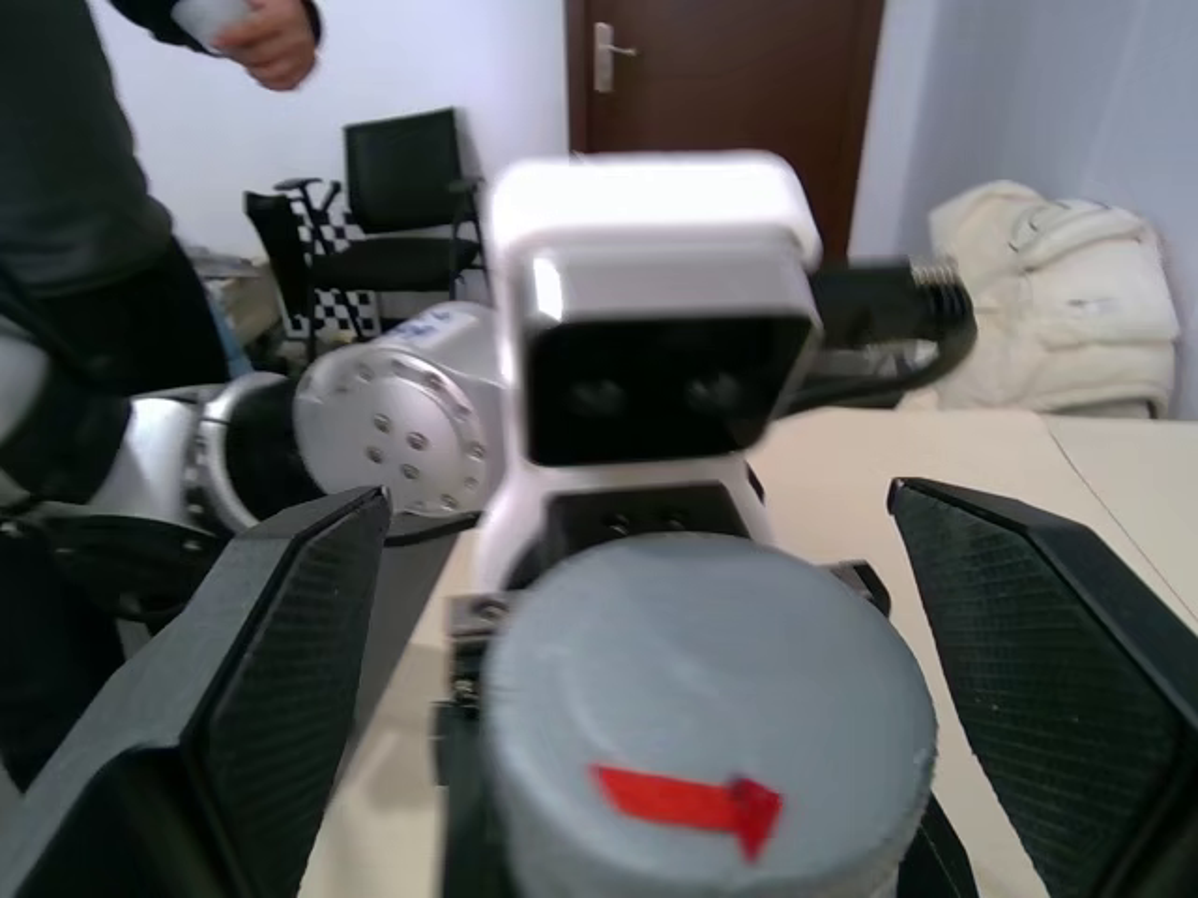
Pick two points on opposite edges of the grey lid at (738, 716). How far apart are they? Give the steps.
Physical size: about 4.6 cm
Edges: (485, 716), (933, 716)
Apparent size = 933 - 485 = 448 px
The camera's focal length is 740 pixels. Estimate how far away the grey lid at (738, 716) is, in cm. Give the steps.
Distance = focal length * physical size / apparent size = 740 * 4.6 / 448 = 7.6 cm
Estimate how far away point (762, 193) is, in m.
0.10
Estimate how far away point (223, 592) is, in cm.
6.8
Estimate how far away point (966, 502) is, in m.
0.09
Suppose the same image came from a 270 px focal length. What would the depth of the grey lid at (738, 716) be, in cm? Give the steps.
Distance = focal length * physical size / apparent size = 270 * 4.6 / 448 = 2.8 cm
